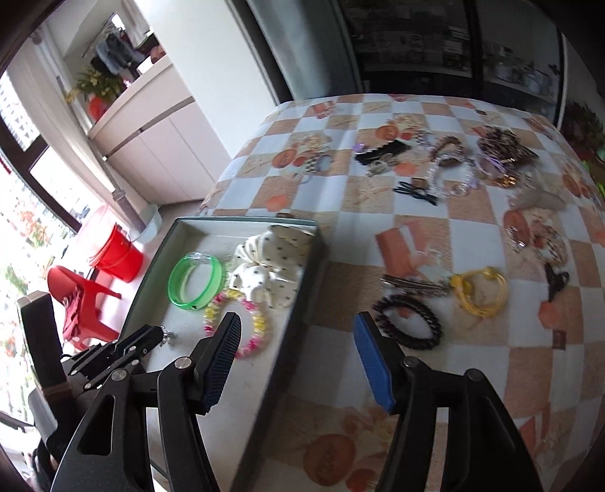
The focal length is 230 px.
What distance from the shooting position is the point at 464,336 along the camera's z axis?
15.0 centimetres

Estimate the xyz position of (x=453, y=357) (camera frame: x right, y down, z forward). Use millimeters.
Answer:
(128, 80, 146)

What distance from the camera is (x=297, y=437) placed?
0.152 metres

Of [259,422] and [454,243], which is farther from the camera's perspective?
[454,243]

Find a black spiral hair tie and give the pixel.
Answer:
(412, 321)

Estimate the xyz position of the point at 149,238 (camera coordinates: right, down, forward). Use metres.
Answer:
(-1.040, -0.143, 1.404)

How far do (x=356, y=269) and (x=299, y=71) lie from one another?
0.511 meters

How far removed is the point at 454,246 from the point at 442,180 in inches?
3.89

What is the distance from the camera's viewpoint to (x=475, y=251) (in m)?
0.181

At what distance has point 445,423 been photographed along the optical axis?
4.69 inches

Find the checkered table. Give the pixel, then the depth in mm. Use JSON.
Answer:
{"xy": [359, 212], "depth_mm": 252}

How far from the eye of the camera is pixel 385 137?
313 mm

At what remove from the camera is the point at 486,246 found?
179 millimetres

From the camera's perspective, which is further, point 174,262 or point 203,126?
point 203,126

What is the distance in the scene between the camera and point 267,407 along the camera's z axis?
15.6 cm

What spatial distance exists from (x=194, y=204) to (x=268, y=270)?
4.634ft

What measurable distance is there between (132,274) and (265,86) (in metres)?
1.382

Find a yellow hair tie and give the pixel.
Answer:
[480, 289]

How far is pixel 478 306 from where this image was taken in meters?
0.156

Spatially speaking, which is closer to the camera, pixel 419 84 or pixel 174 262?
pixel 174 262
